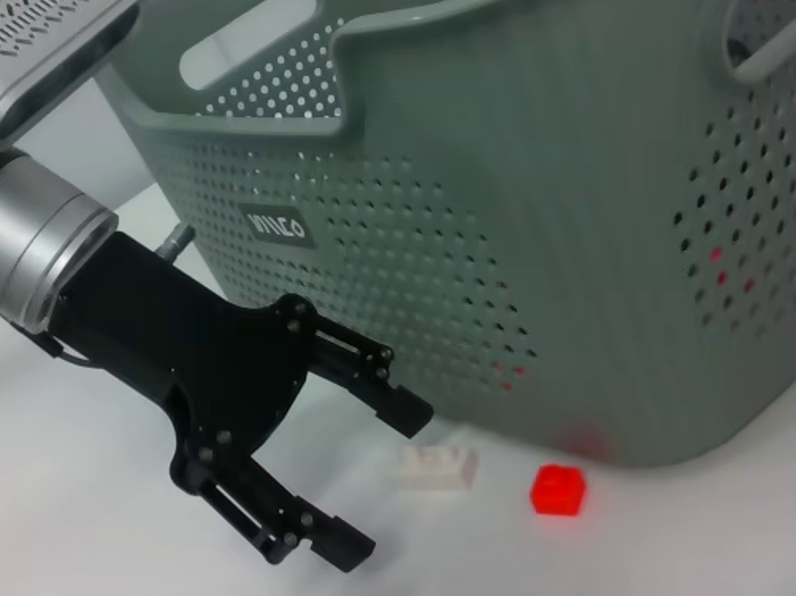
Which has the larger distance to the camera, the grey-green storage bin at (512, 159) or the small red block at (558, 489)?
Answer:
The small red block.
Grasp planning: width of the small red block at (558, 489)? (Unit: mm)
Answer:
19 mm.
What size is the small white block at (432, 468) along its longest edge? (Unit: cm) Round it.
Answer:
3 cm.
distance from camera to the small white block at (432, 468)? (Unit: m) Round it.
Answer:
0.41 m.
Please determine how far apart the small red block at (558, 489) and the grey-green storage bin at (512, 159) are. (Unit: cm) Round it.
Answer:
14 cm.
